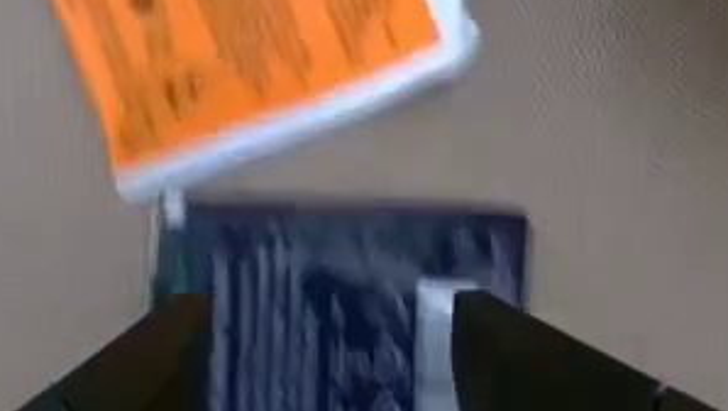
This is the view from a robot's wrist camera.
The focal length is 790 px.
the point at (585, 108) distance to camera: 173 mm.
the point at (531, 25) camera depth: 173 mm.
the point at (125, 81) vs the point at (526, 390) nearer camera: The point at (526, 390).
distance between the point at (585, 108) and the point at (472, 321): 89 mm.
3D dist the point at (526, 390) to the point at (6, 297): 110 mm.
